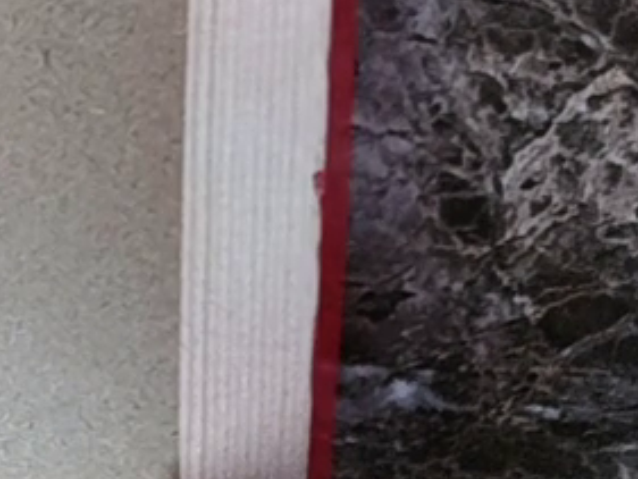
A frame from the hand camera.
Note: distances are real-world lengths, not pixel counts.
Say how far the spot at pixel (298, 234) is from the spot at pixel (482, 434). About 1.6 inches apart.
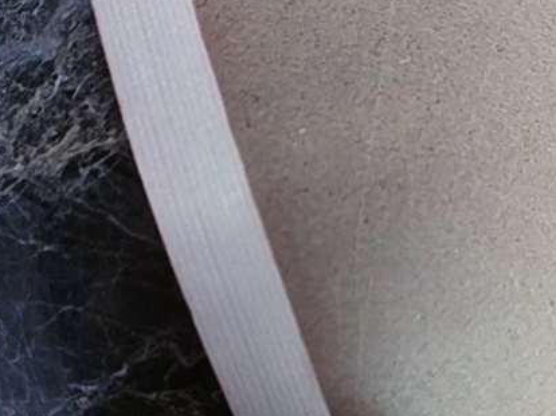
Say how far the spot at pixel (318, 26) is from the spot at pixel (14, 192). About 2.8 inches apart.
